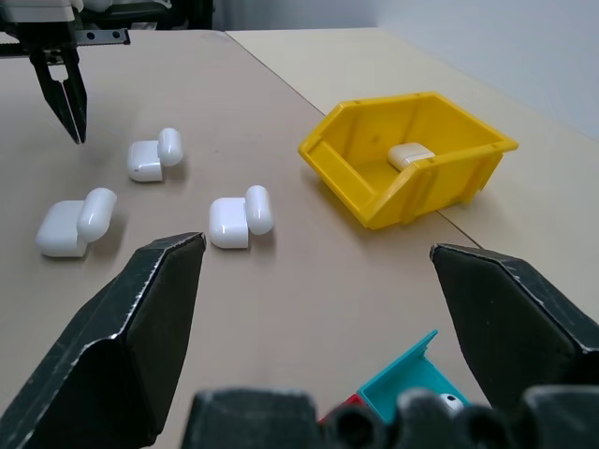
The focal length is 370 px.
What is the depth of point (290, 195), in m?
0.34
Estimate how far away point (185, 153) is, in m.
0.37
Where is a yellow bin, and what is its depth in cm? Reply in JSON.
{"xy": [412, 178], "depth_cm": 28.3}
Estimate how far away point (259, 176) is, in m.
0.36
